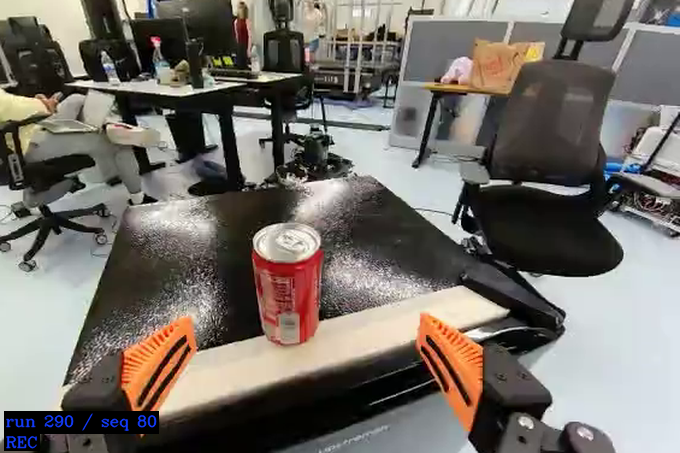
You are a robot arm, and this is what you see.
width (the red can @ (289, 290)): 5 cm
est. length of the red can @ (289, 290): 11 cm
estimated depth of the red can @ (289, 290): 22 cm
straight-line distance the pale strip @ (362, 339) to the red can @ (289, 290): 10 cm
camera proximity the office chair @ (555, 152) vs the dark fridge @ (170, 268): The dark fridge
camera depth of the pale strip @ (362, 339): 27 cm
